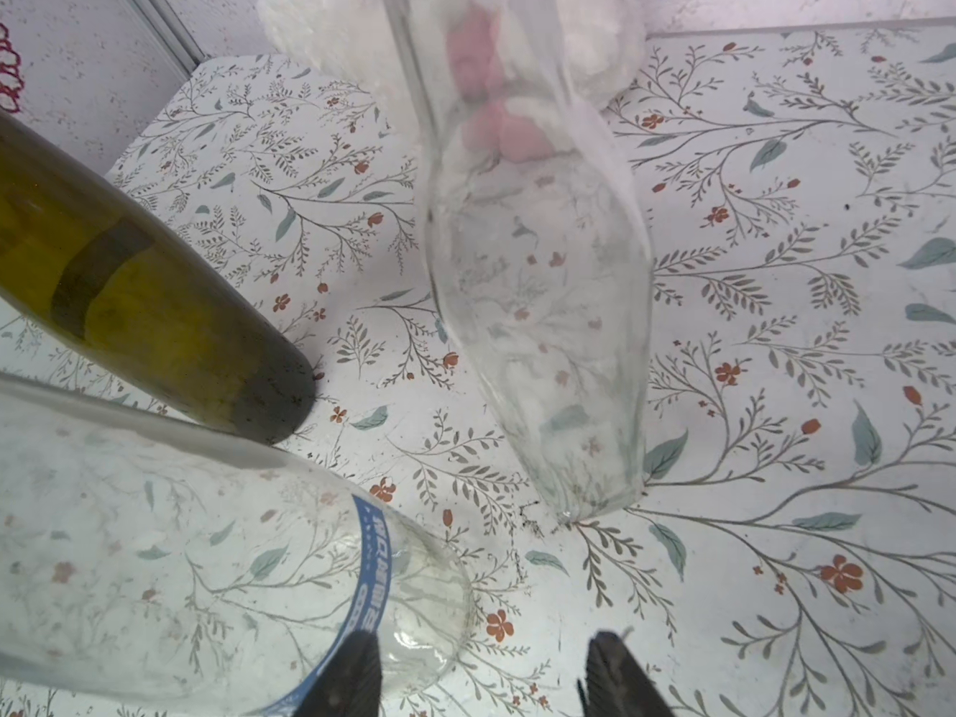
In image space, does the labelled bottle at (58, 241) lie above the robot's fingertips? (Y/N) Y
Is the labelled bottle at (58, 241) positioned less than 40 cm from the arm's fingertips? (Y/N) Y
